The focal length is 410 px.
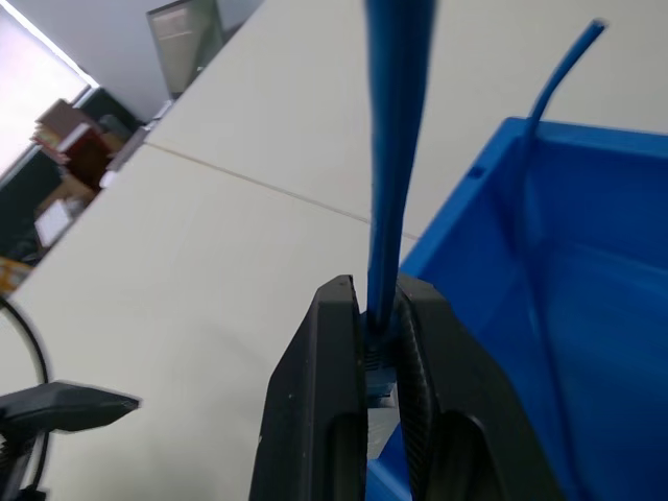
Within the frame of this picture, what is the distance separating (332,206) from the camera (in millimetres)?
336

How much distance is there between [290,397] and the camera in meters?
0.062

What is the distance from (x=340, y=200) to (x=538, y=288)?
0.550 ft

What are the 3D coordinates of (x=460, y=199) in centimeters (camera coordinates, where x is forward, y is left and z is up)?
(17.8, -5.6, 2.3)

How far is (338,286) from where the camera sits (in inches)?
3.27

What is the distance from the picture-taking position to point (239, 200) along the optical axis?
411 mm

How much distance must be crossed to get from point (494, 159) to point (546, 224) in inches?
2.17

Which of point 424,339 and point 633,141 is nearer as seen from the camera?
point 424,339

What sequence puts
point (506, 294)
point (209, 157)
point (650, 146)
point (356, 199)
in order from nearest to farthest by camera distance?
point (650, 146) < point (506, 294) < point (356, 199) < point (209, 157)

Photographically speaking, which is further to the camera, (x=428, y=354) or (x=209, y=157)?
(x=209, y=157)

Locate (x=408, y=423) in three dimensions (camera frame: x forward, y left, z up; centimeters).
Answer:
(7.0, -1.3, -2.9)

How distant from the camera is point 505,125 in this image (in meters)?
0.186

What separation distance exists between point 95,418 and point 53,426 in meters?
0.023

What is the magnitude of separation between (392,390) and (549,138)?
141 millimetres

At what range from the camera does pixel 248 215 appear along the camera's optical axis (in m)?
0.390

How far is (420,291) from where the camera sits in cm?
8.1

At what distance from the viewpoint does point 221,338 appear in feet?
1.037
